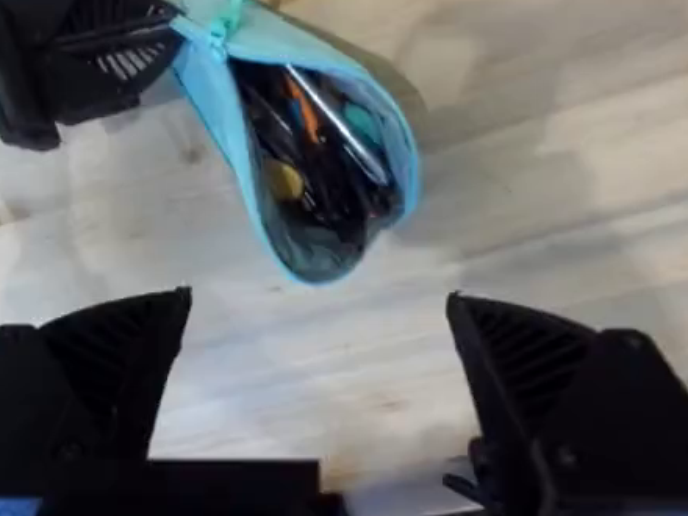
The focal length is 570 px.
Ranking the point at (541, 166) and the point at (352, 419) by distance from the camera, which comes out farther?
The point at (352, 419).

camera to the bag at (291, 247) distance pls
399 millimetres.

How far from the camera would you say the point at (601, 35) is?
407 millimetres.

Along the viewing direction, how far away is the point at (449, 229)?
454 millimetres.

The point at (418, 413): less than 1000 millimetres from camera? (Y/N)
Y.

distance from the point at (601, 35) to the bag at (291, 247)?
262 millimetres.

